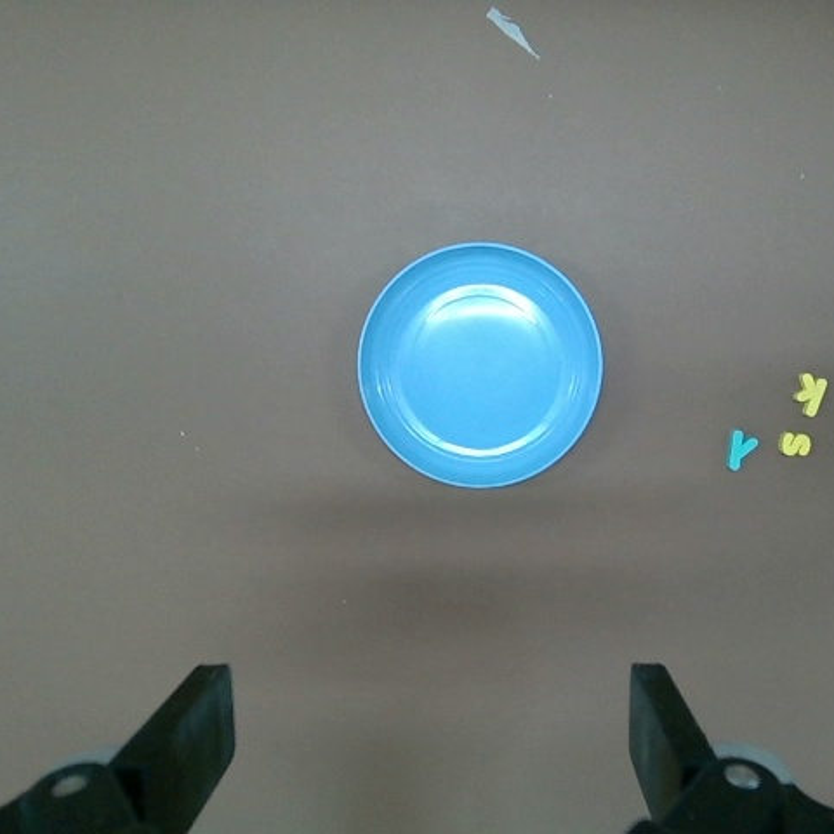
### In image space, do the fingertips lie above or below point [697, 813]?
above

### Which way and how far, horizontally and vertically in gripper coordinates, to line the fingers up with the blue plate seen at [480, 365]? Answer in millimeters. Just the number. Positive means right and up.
(13, 76)

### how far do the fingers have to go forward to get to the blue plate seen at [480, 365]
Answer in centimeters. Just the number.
40.4

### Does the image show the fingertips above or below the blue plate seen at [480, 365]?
below

